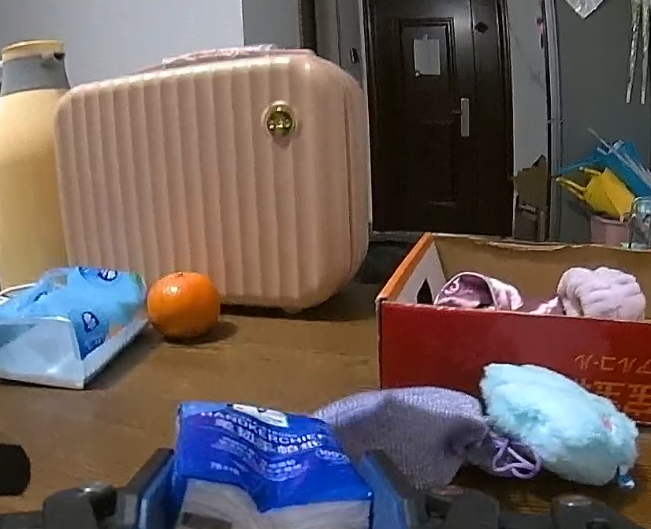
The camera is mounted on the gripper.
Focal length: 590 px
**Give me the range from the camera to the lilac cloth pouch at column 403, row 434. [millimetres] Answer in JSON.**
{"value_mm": 228}

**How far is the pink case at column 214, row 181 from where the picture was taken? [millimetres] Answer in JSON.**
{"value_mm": 527}

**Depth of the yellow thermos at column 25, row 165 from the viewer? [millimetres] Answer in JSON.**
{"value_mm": 603}

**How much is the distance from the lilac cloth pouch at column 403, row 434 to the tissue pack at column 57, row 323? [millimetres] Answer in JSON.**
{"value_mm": 275}

